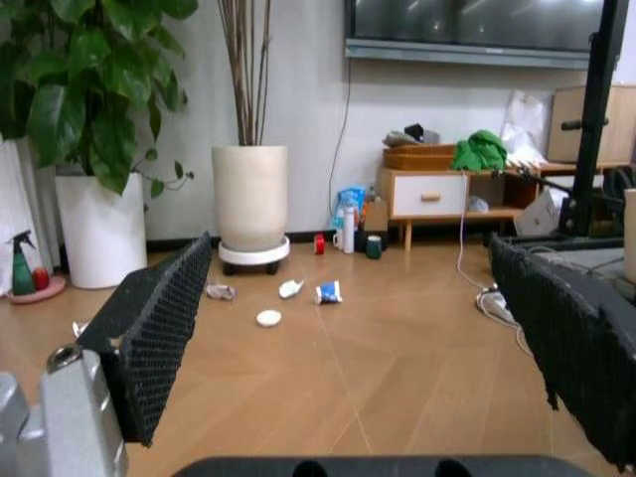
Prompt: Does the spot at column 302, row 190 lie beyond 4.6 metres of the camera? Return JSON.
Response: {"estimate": false}

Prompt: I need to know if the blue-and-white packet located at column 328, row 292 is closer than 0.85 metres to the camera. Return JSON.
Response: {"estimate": false}

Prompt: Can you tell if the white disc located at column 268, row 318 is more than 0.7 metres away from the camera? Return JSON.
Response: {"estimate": true}

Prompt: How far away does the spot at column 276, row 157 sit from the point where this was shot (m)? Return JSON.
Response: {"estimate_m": 1.58}

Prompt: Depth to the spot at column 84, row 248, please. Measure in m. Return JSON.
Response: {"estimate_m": 1.45}

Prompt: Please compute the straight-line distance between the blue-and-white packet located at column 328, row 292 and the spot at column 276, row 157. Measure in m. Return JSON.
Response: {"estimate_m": 0.58}

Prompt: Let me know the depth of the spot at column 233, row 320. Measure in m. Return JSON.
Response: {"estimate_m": 1.25}

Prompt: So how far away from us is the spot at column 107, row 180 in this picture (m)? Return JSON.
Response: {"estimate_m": 1.38}

